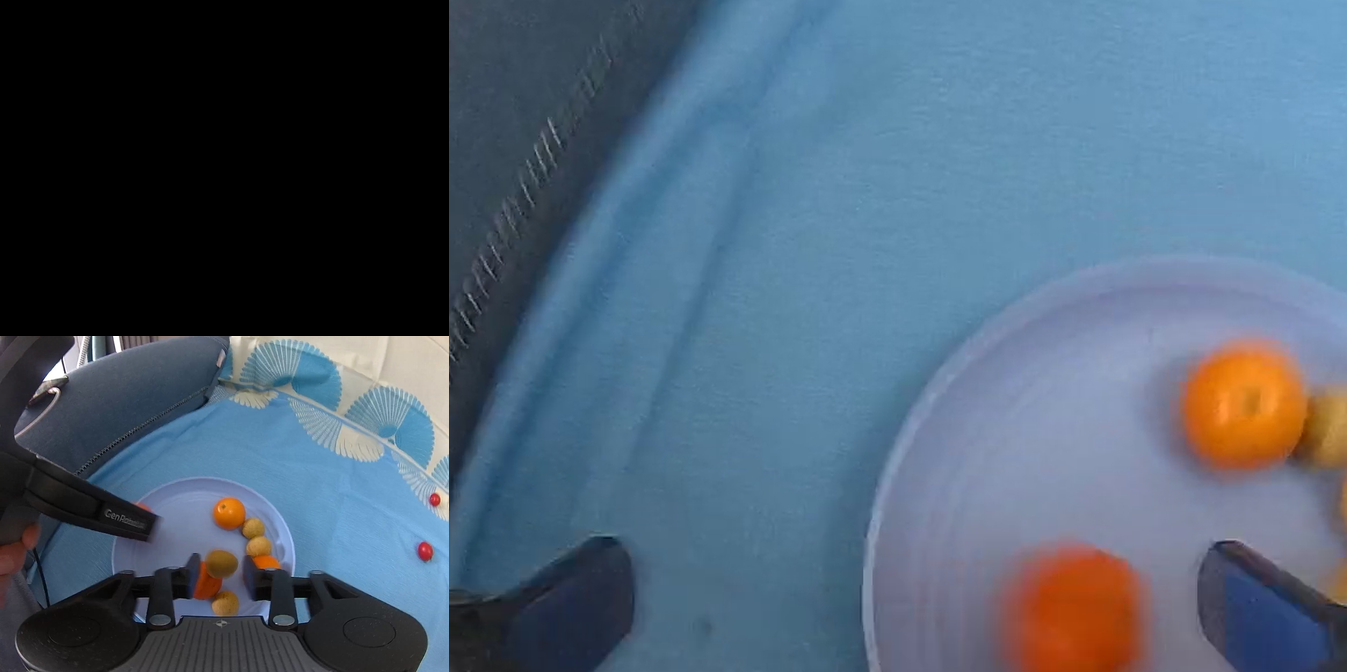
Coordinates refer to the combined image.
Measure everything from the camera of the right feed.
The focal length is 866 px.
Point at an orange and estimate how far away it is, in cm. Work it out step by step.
Pixel: (1072, 621)
Endpoints: (1001, 626), (1144, 626)
Size in the image = 1144 - 1001 = 143 px
Physical size ≈ 3.6 cm
Distance = focal length * physical size / size in the image = 866 * 3.6 / 143 = 21.8 cm
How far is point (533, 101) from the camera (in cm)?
24.7
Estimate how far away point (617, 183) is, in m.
0.274
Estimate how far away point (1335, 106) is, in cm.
32.4
